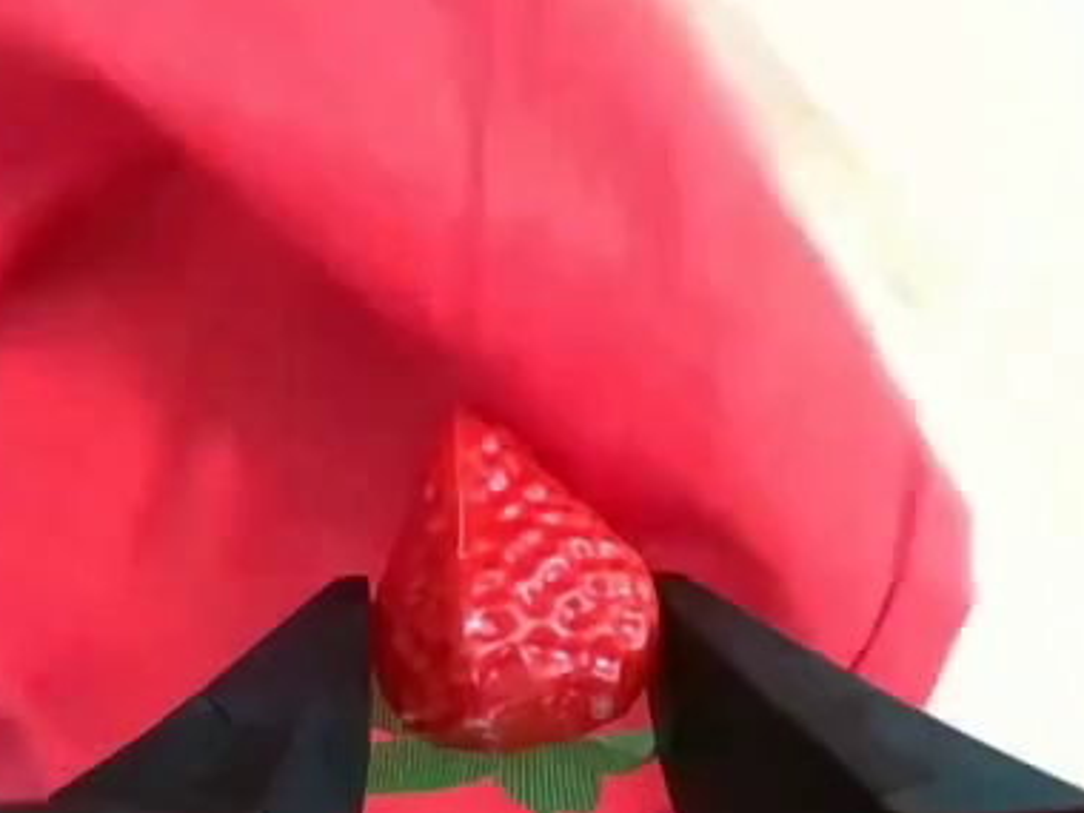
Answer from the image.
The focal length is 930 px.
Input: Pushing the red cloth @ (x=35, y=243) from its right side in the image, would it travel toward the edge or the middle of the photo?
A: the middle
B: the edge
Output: B
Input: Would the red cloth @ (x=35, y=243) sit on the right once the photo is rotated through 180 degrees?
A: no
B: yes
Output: B
